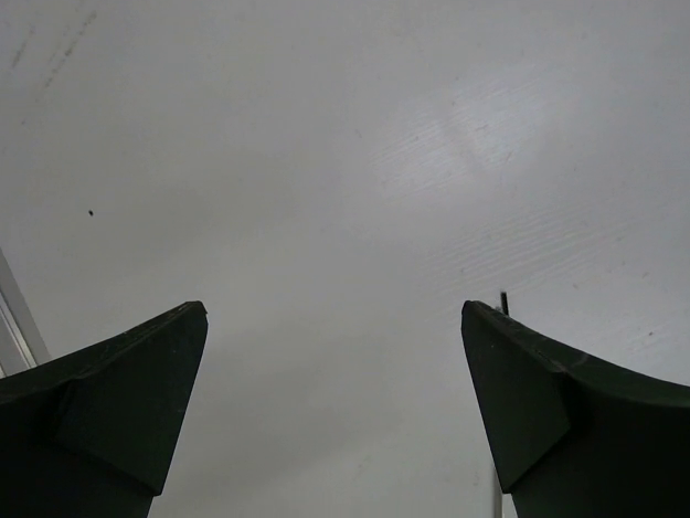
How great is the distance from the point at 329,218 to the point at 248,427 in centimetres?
18.4

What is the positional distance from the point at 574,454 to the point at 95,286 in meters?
0.367

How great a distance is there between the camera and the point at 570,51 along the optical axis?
1.108 feet

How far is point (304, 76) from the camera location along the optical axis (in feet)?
1.122

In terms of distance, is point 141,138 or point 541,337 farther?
point 141,138

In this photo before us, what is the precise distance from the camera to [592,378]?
0.079 meters

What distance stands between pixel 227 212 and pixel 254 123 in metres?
0.074

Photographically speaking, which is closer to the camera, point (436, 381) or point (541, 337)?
point (541, 337)

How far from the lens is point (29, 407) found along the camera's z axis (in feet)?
0.227

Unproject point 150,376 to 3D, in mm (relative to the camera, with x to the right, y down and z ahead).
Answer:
(-50, 30, 110)

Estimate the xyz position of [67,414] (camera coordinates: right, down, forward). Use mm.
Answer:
(-51, 28, 78)

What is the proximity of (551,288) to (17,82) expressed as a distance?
45.9cm

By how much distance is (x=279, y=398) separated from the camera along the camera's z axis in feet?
1.152

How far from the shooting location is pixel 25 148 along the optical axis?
347 mm

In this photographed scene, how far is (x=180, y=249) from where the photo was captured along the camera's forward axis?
34.8cm

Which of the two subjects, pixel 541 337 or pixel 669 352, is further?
pixel 669 352

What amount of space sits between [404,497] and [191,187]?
12.12 inches

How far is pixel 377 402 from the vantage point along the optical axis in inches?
13.79

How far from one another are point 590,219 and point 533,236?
4.7cm

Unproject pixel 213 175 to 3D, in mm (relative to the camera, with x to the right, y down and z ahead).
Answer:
(-105, -67, 346)

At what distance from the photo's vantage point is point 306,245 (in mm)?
347
